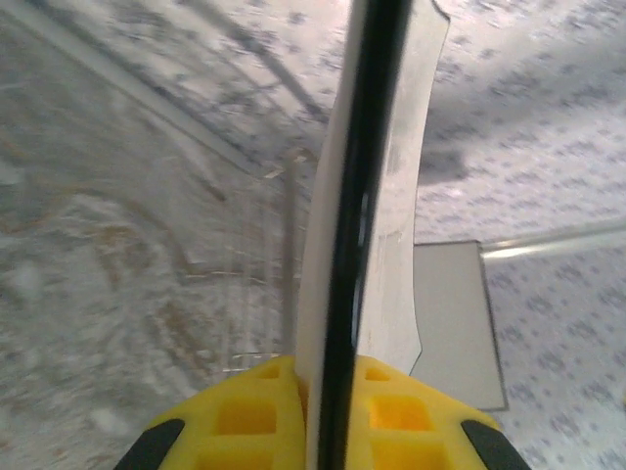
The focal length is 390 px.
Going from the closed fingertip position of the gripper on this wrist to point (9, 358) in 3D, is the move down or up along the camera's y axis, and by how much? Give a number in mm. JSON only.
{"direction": "down", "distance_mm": 35}

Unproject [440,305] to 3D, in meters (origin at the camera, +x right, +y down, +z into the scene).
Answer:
(0.162, 0.093, 0.505)

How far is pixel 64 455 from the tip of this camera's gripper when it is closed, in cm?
23.2

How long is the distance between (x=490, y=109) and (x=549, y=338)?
0.575 m

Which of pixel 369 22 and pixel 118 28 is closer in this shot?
pixel 369 22

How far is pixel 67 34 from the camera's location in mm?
286

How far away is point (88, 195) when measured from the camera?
27.6 centimetres

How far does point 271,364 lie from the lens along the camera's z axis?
85 millimetres

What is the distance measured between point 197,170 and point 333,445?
0.357m

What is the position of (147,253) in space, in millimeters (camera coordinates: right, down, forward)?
(-139, 14, 311)

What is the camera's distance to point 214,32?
0.312 metres

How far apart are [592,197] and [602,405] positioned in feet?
1.288

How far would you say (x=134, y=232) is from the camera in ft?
0.998

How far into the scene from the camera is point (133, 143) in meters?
0.319

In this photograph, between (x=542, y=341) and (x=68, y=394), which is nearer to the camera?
(x=68, y=394)

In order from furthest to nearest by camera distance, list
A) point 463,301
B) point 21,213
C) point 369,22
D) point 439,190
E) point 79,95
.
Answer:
point 439,190 > point 463,301 > point 79,95 > point 21,213 > point 369,22

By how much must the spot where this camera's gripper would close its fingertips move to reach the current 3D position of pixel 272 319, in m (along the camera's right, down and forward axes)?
(-0.054, 0.063, 0.355)

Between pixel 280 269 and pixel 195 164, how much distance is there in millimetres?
170

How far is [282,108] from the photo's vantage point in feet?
1.330

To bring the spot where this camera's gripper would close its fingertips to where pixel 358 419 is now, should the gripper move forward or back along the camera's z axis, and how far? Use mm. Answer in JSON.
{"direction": "back", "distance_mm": 30}

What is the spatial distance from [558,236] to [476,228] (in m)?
0.181

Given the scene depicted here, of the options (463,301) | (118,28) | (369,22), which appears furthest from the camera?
(463,301)

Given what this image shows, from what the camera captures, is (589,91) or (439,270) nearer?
(589,91)

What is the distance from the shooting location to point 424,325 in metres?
0.498

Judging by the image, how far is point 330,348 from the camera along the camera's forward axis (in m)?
0.057

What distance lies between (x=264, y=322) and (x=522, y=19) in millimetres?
377

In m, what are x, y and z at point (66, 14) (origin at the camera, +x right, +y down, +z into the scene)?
(-0.192, -0.169, 0.289)
